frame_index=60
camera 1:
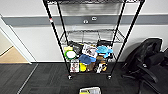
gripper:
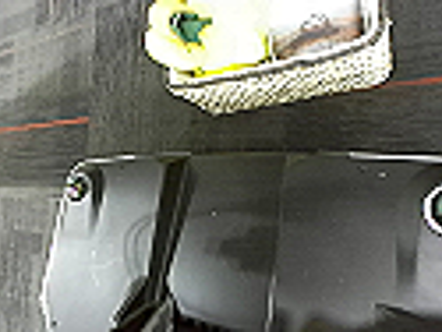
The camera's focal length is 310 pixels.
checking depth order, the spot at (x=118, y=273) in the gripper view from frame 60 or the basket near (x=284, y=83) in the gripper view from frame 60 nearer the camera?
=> The spot at (x=118, y=273) in the gripper view from frame 60
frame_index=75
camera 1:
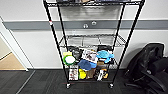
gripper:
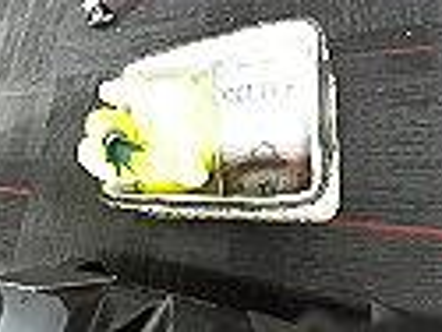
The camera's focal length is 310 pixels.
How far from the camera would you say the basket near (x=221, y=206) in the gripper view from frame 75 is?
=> 46.5 centimeters
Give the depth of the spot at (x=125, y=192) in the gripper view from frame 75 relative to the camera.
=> 57.2 centimeters
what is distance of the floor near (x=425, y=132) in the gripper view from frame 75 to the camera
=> 52.8 centimeters
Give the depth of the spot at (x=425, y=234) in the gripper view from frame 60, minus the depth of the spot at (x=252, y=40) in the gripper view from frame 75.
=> -22.6 centimeters
